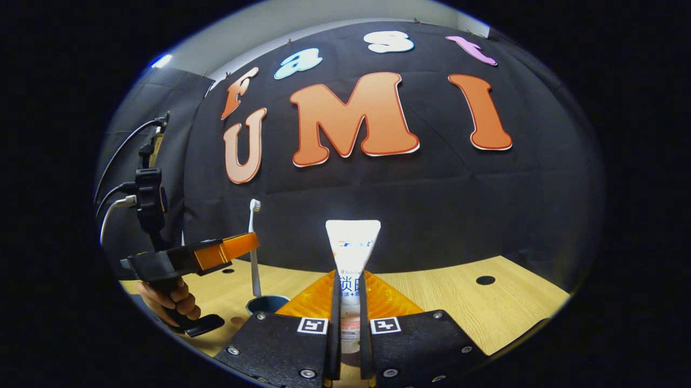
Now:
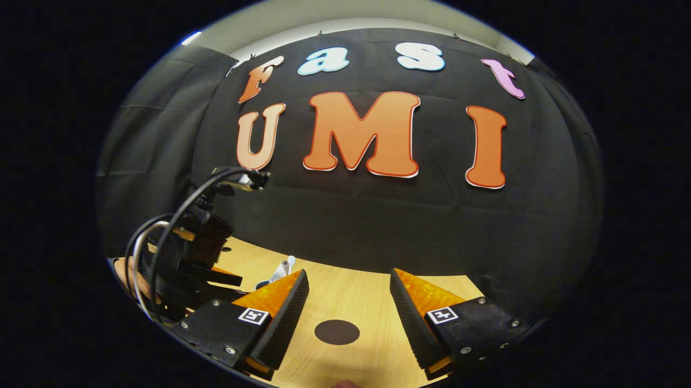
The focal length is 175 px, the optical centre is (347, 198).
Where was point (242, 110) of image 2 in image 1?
[225, 126]
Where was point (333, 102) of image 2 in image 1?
[313, 94]
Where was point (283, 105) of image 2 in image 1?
[263, 110]
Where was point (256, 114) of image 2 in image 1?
[239, 125]
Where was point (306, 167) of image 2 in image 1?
[298, 165]
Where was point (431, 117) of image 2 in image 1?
[416, 90]
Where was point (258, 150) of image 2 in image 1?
[246, 160]
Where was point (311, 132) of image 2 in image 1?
[296, 128]
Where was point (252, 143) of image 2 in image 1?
[239, 155]
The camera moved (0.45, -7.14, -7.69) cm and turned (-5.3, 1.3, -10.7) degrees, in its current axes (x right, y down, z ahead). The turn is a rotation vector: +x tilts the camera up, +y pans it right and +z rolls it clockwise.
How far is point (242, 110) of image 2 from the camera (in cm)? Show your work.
In image 1: (225, 126)
Lens distortion: too large to triangulate
Estimated depth ≈ 67.5 cm
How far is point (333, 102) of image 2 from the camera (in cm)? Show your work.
In image 1: (313, 94)
Lens distortion: too large to triangulate
Estimated depth ≈ 51.5 cm
